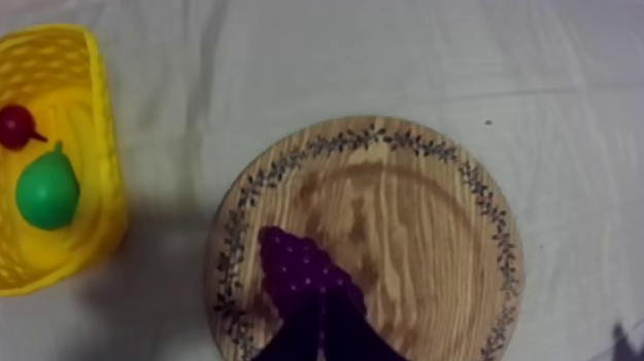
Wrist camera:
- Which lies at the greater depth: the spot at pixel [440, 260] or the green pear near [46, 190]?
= spot at pixel [440, 260]
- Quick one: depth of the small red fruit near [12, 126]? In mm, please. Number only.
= 329
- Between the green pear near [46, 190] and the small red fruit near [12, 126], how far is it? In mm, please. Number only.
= 97
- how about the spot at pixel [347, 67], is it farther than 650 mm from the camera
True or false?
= False.
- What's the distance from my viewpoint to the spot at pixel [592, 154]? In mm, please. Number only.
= 459
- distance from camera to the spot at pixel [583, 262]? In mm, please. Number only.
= 422
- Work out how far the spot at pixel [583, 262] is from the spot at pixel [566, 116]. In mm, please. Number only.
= 199
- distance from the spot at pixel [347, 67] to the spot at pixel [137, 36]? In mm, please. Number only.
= 256
